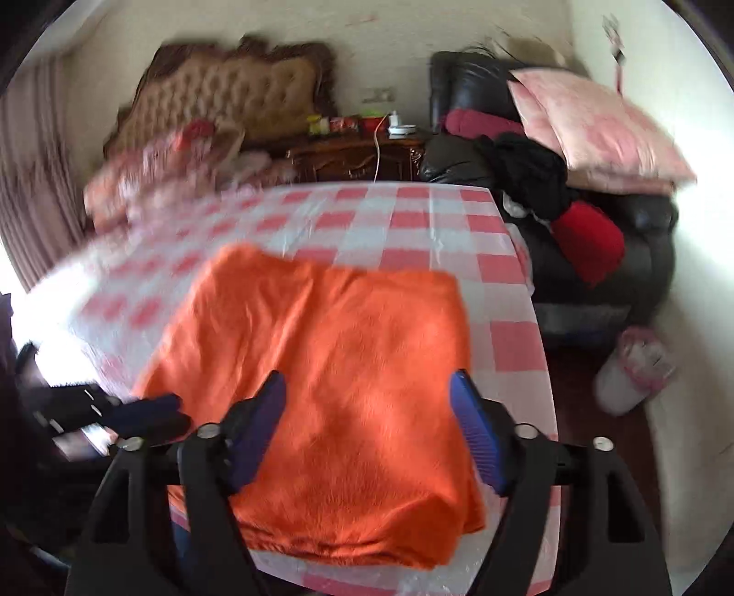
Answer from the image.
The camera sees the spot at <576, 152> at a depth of 0.495 meters.
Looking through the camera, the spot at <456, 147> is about 0.720 meters away.
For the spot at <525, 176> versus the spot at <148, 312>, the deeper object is the spot at <525, 176>.
